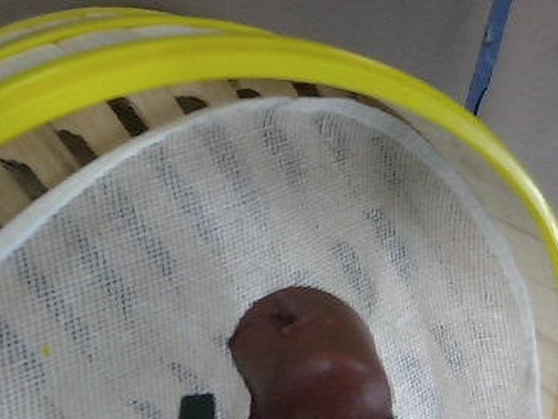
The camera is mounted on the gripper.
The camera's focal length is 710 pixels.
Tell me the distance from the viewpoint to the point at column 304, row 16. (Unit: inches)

Roughly 11 inches from the viewpoint.

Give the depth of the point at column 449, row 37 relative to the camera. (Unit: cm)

It's roughly 31 centimetres from the lens.

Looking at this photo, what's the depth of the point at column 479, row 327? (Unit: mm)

That's 231 millimetres.

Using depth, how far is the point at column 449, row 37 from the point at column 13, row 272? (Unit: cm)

It comes to 22 centimetres.

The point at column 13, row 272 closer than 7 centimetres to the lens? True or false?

false

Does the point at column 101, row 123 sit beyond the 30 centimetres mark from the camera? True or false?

false

